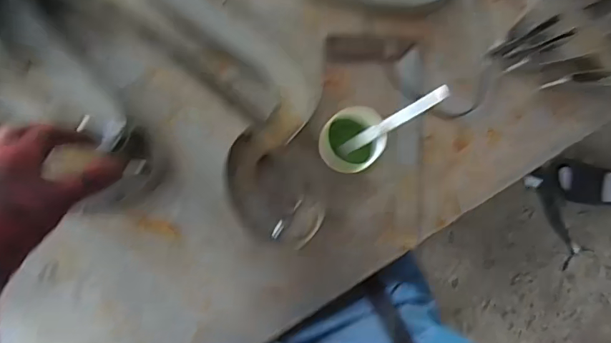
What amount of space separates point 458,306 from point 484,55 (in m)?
0.94

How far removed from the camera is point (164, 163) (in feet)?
1.76

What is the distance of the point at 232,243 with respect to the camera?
0.54 metres

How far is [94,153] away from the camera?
48.3 centimetres

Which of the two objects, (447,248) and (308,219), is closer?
(308,219)

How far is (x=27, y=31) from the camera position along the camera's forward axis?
51.1 centimetres

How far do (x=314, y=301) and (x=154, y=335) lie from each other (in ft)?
0.57

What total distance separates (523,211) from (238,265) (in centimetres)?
104.9

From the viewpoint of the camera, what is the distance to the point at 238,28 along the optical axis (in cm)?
54.0

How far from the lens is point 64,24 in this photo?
52.2 cm

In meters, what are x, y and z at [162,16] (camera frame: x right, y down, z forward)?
(-0.159, -0.175, 0.536)

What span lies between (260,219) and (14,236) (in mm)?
231

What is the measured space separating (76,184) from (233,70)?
0.656ft

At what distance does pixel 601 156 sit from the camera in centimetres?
139.7

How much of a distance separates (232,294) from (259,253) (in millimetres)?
53

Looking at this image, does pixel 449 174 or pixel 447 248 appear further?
pixel 447 248

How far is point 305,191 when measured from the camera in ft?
1.78

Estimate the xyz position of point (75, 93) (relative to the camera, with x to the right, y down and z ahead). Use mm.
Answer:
(-247, -86, 532)

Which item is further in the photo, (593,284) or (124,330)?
(593,284)

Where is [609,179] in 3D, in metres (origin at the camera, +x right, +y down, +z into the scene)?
(0.864, 0.025, 1.242)

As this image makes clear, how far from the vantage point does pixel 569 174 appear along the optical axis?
50.61 inches
